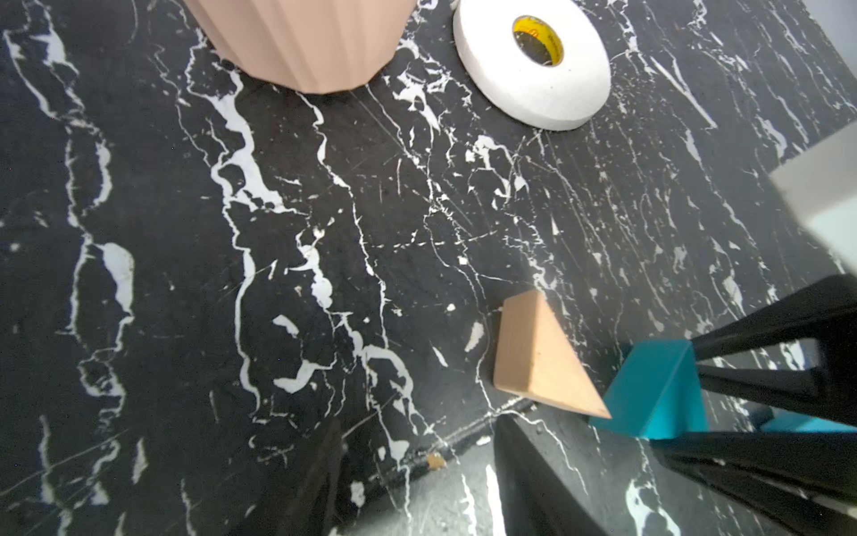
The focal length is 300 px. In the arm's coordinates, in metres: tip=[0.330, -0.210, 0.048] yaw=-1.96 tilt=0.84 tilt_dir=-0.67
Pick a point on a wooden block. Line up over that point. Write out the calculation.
Wooden block: at (540, 371)
Where the gripper would land: (394, 415)
Error right in the picture ≈ 0.052 m
Error up in the picture ≈ 0.016 m
Picture right, in the arm's axes = (cos(yaw), sin(yaw)) = (cos(-1.96), sin(-1.96)) = (-0.379, -0.925)
Picture up, in the arm's axes = (-sin(yaw), cos(yaw)) = (0.925, -0.379)
Move = error right × picture right + error up × picture up = 0.052 × (-0.379, -0.925) + 0.016 × (0.925, -0.379) = (-0.005, -0.054) m
New position = tip + move = (0.330, -0.210) + (-0.005, -0.054) = (0.325, -0.264) m
Length of the move = √((-0.005)² + (-0.054)²) = 0.054 m
Lined up before moving (within 0.02 m)? 0.054 ≥ 0.02, so no
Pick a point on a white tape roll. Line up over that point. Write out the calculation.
White tape roll: at (510, 34)
Where the gripper would land: (394, 415)
Error right in the picture ≈ 0.068 m
Error up in the picture ≈ 0.213 m
Picture right, in the arm's axes = (cos(yaw), sin(yaw)) = (cos(-1.96), sin(-1.96)) = (-0.379, -0.925)
Picture up, in the arm's axes = (-sin(yaw), cos(yaw)) = (0.925, -0.379)
Move = error right × picture right + error up × picture up = 0.068 × (-0.379, -0.925) + 0.213 × (0.925, -0.379) = (0.171, -0.144) m
New position = tip + move = (0.330, -0.210) + (0.171, -0.144) = (0.501, -0.354) m
Length of the move = √(0.171² + (-0.144)²) = 0.224 m
Lined up before moving (within 0.02 m)? 0.224 ≥ 0.02, so no
